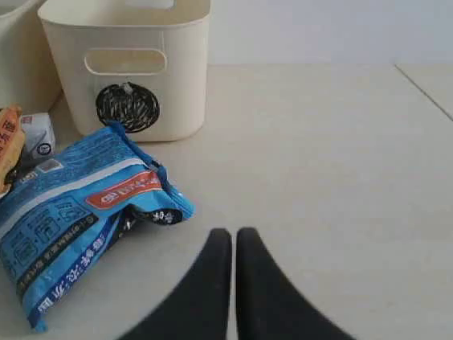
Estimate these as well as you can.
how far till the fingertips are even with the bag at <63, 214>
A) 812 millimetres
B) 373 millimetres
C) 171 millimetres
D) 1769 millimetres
C
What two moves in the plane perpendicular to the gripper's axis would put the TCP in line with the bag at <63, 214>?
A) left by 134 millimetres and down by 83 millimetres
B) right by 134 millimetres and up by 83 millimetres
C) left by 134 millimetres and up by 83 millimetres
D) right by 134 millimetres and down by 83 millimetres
A
